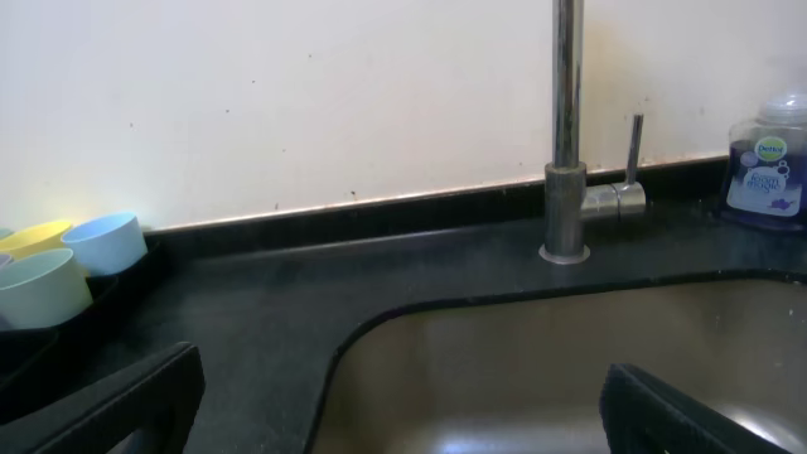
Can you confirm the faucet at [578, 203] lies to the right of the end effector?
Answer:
Yes.
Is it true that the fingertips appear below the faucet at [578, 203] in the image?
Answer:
Yes.
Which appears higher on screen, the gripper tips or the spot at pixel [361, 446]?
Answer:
The gripper tips.
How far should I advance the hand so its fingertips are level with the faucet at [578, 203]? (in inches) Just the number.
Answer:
10.8
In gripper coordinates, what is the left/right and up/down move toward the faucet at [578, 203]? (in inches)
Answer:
right by 6.1, then down by 3.1
